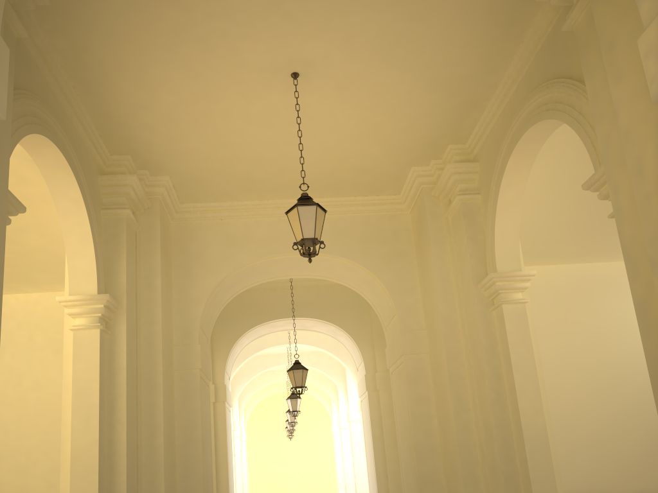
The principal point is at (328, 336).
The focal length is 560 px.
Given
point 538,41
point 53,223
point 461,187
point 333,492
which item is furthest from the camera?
point 333,492

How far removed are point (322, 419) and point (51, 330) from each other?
932 inches

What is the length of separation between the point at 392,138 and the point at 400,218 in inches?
85.5

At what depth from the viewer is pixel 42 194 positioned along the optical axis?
9.68m

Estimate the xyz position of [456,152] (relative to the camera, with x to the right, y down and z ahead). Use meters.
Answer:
(2.06, -2.97, 9.08)

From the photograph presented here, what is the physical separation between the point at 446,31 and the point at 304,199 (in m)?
2.60

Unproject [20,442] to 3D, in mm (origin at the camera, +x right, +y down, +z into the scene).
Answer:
(-7377, 2550, 13472)

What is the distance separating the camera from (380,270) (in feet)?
34.2

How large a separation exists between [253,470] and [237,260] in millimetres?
26916

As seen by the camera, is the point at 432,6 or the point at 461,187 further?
the point at 461,187

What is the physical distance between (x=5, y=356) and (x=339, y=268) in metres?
8.91

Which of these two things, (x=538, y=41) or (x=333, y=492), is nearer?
(x=538, y=41)

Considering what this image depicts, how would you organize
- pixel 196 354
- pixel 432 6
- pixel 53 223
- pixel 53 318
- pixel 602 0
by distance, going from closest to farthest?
pixel 602 0
pixel 432 6
pixel 196 354
pixel 53 223
pixel 53 318

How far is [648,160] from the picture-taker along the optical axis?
400 centimetres

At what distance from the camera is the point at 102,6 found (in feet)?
19.3

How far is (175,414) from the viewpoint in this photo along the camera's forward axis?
31.2ft

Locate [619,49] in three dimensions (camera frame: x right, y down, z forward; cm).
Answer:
(219, -216, 424)

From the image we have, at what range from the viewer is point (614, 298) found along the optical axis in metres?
15.6

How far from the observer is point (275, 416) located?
36036mm

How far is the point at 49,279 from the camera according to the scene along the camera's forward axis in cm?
1354

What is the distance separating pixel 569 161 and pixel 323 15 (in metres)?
5.84

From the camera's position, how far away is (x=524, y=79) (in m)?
7.16

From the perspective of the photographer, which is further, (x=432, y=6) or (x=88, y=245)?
(x=88, y=245)
